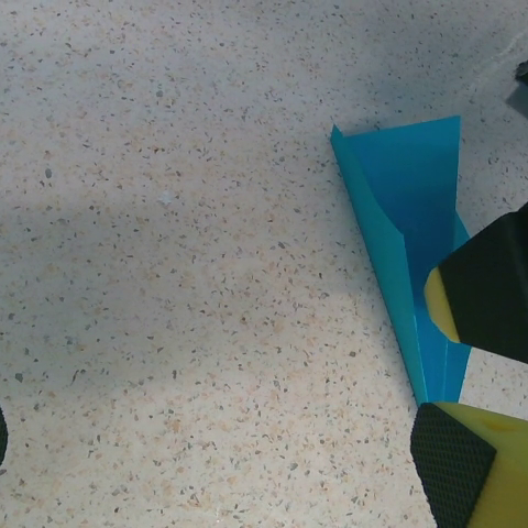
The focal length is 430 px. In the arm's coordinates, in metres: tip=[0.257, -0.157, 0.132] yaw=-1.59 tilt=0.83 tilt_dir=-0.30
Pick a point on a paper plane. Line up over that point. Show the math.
Paper plane: pixel (406, 197)
Where the gripper would land: (134, 411)
Offset right in the image ≈ 0.169 m
Offset up in the image ≈ 0.135 m
Image right, in the arm's axes = (cos(yaw), sin(yaw)) = (cos(-1.59), sin(-1.59)) = (-0.019, -1.000)
Image up, in the arm's axes = (-sin(yaw), cos(yaw)) = (1.000, -0.019)
Move = offset right × image right + offset up × image up = 0.169 × (-0.019, -1.000) + 0.135 × (1.000, -0.019) = (0.132, -0.172) m
New position = tip + move = (0.257, -0.157) + (0.132, -0.172) = (0.389, -0.329) m
Length of the move = √(0.132² + (-0.172)²) = 0.217 m
Lined up before the move (within 0.02 m)? 0.217 ≥ 0.02, so no
